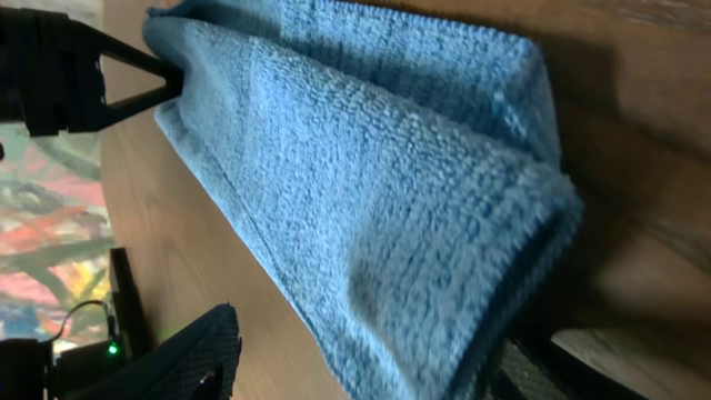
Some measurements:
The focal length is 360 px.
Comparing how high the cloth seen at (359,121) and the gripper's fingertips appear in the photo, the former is higher.
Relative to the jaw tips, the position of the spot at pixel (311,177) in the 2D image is higher.
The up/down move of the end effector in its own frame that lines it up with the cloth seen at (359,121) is 1.9 in up.
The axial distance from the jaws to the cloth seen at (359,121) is 1.3 in.
